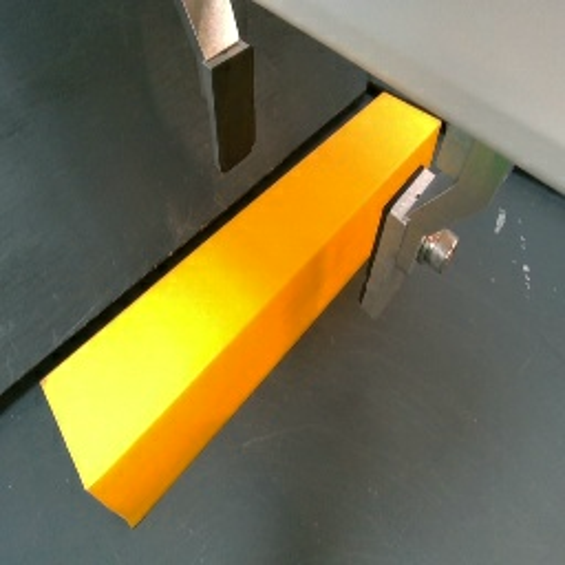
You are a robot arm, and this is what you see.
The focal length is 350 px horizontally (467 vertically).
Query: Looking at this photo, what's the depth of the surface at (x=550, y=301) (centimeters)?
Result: 16.9 cm
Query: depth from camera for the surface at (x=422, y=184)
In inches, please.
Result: 4.3 in
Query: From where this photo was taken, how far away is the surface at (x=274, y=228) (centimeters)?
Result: 14.8 cm
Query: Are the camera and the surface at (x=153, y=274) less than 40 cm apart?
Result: yes
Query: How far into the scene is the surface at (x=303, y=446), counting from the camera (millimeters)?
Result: 139 mm
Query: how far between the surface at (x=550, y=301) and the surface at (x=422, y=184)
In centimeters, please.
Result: 11.1 cm
